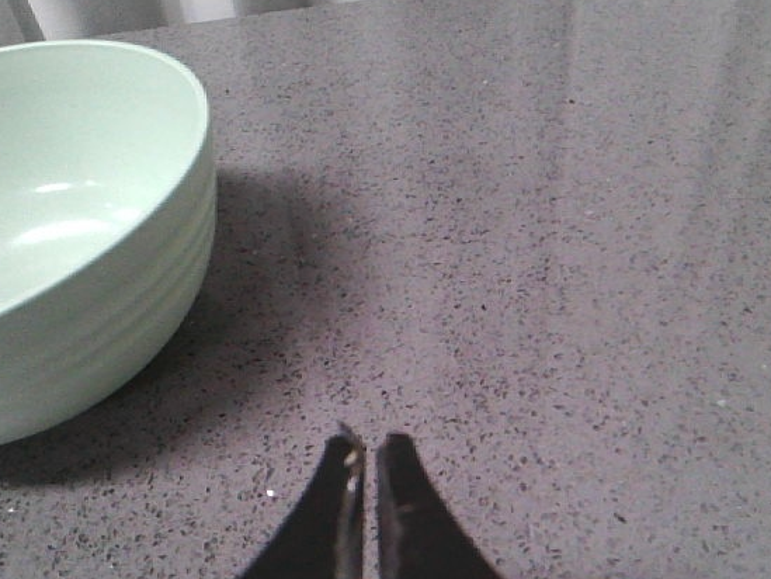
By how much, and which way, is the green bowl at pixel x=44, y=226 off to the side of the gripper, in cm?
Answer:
15.5 centimeters to the left
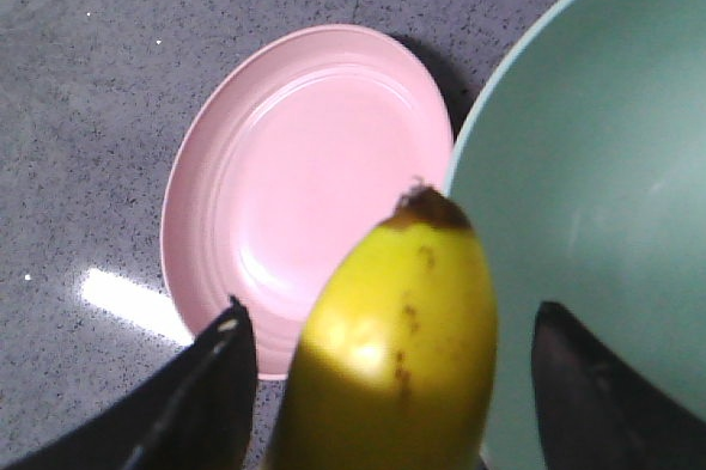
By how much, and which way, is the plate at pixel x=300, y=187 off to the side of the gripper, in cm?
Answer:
4.7 centimeters to the left
